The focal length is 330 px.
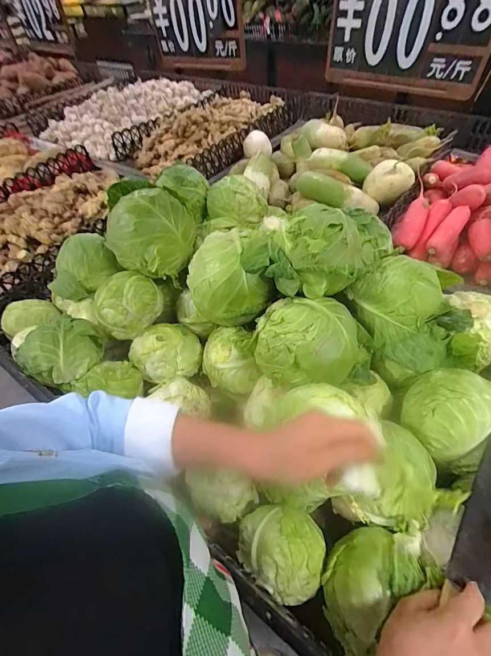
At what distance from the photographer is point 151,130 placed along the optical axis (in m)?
1.467

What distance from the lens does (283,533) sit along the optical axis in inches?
17.05

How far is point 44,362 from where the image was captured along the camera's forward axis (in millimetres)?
612

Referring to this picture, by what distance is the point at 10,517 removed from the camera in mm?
232

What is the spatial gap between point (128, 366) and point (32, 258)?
0.508 m

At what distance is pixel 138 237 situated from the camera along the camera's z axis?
0.641 meters

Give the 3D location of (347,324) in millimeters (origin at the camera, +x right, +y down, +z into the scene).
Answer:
(164, -5, 526)

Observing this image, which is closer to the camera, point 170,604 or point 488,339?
point 170,604

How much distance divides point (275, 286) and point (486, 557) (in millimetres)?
467

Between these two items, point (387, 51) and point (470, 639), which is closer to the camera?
point (470, 639)

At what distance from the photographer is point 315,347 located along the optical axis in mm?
494

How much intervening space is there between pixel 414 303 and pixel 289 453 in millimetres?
378

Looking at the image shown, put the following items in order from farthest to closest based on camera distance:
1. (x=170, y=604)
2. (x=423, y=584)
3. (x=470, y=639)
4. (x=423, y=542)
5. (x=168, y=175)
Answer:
1. (x=168, y=175)
2. (x=423, y=542)
3. (x=423, y=584)
4. (x=470, y=639)
5. (x=170, y=604)

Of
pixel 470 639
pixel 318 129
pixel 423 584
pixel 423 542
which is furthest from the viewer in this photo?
pixel 318 129

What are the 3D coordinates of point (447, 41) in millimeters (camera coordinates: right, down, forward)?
(314, -444, 507)

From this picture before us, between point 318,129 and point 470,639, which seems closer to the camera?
point 470,639

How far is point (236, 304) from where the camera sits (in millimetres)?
582

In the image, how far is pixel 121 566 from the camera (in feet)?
0.779

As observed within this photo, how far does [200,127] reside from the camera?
1375mm

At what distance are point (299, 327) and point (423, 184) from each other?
832mm

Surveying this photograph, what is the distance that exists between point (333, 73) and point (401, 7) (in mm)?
135

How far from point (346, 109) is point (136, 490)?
1.737 meters

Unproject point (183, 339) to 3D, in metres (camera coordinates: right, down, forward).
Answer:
(-0.128, 0.023, 0.676)
